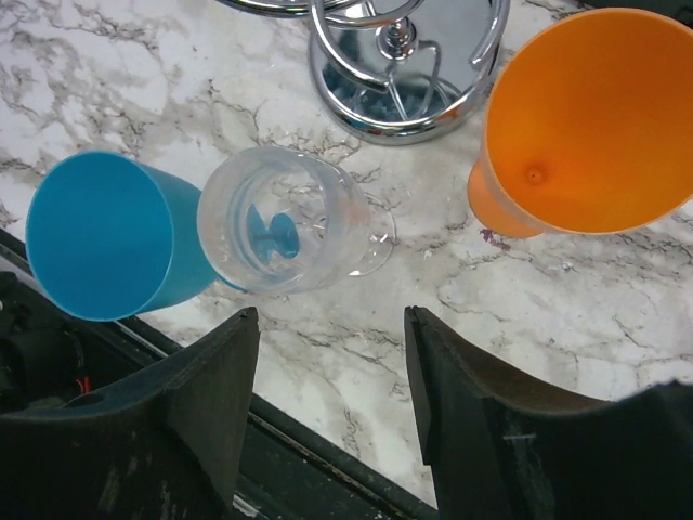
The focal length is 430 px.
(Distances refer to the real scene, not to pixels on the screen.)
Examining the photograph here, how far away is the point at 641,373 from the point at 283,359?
272 millimetres

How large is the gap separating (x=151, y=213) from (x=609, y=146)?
263mm

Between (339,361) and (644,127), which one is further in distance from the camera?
(339,361)

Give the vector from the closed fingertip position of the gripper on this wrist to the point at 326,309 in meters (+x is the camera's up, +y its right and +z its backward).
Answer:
(-0.018, -0.013, -0.200)

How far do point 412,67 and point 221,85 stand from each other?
16.6 centimetres

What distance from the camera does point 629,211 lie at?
174 mm

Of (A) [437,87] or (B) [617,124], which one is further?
(A) [437,87]

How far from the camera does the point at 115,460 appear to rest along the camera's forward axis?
6.0cm

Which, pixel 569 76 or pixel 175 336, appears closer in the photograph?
pixel 569 76

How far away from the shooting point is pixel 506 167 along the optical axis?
25.2 centimetres

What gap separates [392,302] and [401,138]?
0.418 feet

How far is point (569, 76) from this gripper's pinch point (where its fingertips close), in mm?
152

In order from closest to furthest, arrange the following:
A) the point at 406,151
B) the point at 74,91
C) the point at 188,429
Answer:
the point at 188,429 < the point at 406,151 < the point at 74,91

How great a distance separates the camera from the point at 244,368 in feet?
0.424

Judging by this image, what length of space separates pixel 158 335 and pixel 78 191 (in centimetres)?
19.4

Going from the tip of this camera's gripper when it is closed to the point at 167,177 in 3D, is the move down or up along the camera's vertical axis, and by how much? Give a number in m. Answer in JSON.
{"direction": "up", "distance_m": 0.063}

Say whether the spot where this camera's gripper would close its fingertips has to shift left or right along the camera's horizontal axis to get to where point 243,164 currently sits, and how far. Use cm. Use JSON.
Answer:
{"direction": "left", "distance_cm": 3.9}

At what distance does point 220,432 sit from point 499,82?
0.155m

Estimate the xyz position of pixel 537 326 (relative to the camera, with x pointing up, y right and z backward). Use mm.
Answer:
(-47, 140, -315)

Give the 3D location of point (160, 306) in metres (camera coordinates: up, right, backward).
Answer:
(-0.022, -0.096, -0.214)

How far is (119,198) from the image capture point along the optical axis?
24.2 centimetres

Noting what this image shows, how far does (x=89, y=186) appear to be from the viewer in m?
0.225

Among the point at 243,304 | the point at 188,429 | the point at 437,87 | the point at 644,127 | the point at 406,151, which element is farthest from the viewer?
the point at 243,304

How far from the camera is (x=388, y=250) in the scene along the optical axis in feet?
1.107

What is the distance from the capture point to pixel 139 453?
0.219 feet

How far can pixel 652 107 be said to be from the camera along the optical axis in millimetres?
179

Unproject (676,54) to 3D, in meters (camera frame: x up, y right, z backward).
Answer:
(0.078, 0.122, -0.157)
